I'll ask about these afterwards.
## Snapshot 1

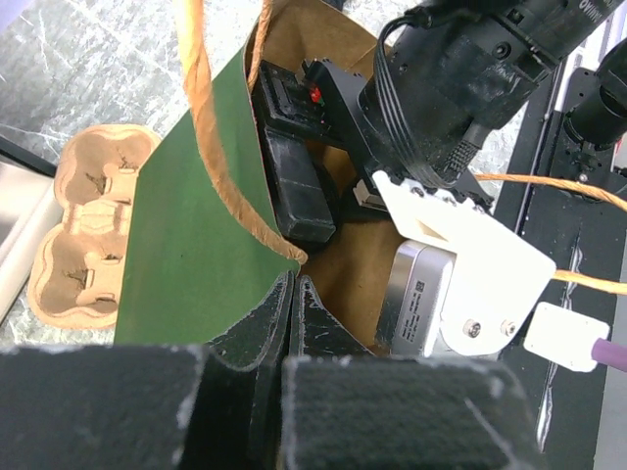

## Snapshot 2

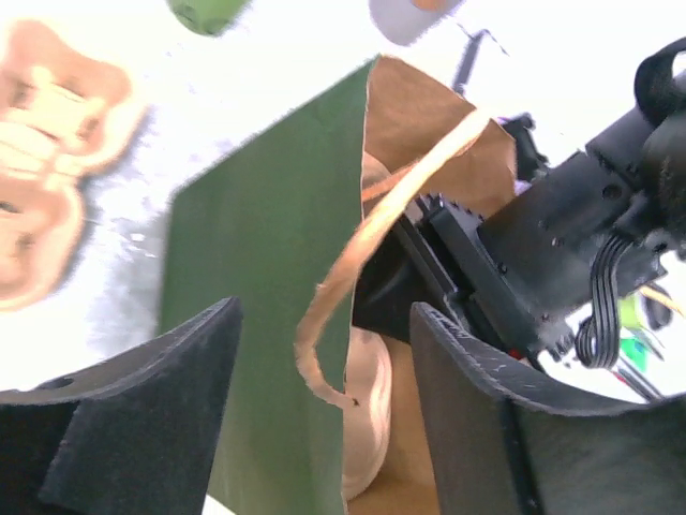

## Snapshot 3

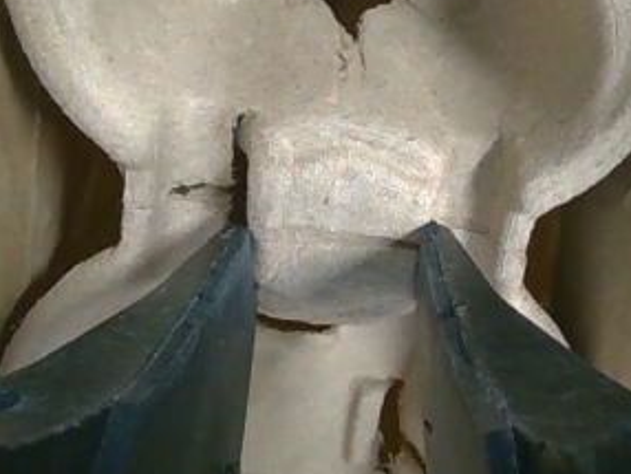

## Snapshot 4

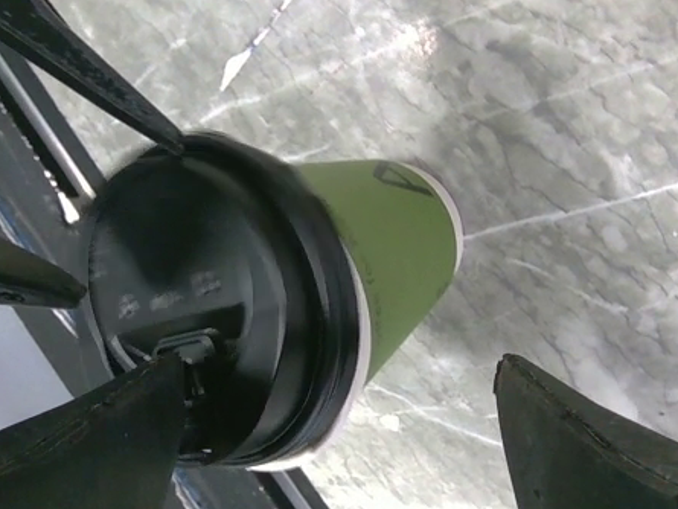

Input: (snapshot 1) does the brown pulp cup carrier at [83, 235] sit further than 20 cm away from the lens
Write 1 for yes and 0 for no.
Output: 1
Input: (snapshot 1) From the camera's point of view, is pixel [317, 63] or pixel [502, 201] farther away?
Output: pixel [502, 201]
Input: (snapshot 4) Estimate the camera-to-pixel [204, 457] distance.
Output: roughly 14.4 cm
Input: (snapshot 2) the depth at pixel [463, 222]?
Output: roughly 18.2 cm
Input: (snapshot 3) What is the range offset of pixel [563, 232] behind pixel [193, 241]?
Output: roughly 2.3 cm
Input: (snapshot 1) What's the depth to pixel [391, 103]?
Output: roughly 14.9 cm
